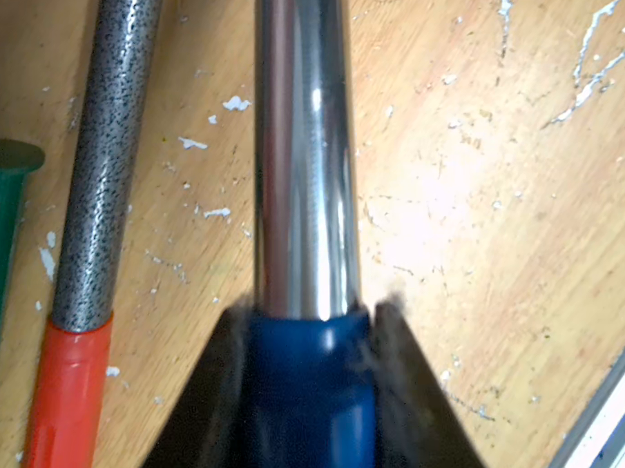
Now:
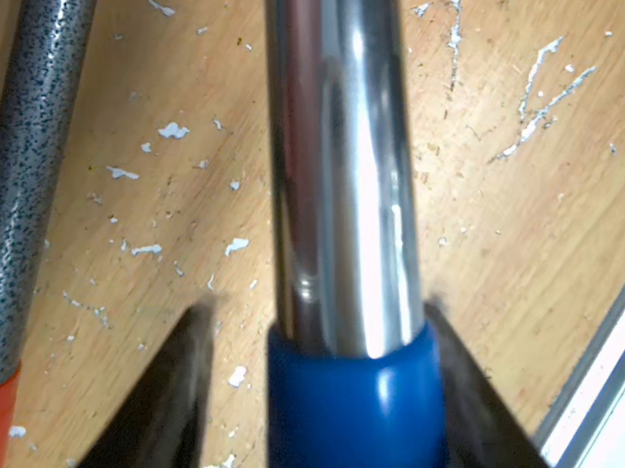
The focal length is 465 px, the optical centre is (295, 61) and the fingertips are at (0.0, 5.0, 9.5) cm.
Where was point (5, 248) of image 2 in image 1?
[97, 208]
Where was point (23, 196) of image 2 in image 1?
[110, 163]
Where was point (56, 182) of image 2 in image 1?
[137, 151]
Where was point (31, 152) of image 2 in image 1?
[115, 124]
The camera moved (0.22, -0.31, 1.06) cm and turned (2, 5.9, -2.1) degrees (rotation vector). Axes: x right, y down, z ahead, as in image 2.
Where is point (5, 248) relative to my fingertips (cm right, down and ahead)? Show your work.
In image 1: (97, 208)
Lens distortion: small
Without the rotation = (97, 208) rotated by (-2, -5.9, 2.1) degrees = (29, 226)
Shift in x = 29 - 5 = 24 px
Pixels from centre = 29 - 295 = -266 px
Depth = (focal length · move right - pixels from centre · move ahead) / shift = (465 · 0.22 - (-266) · 1.06) / 24 = (102.3 - (-281.96)) / 24 = 384.26 / 24 = 16.0 cm
Right of the camera ≈ -10.0 cm
Down from the camera ≈ 6.0 cm
Offset = (right, down, depth) - fingertips = (-10.0, 6.0, 16.0) - (0.0, 5.0, 9.5) = (-10.0, 1.0, 6.5) cm
Between the fingers? no
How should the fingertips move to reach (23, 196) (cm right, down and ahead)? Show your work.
In image 1: (110, 163)
Lens distortion: small
Without the rotation = (110, 163) rotated by (-2, -5.9, 2.1) degrees = (46, 177)
Shift in x = 46 - 23 = 23 px
Pixels from centre = 46 - 295 = -249 px
Depth = (focal length · move right - pixels from centre · move ahead) / shift = (465 · 0.22 - (-249) · 1.06) / 23 = (102.3 - (-263.94)) / 23 = 366.24 / 23 = 15.9 cm
Right of the camera ≈ -9.3 cm
Down from the camera ≈ 4.3 cm
Offset = (right, down, depth) - fingertips = (-9.3, 4.3, 15.9) - (0.0, 5.0, 9.5) = (-9.3, -0.7, 6.4) cm
Between the fingers? no
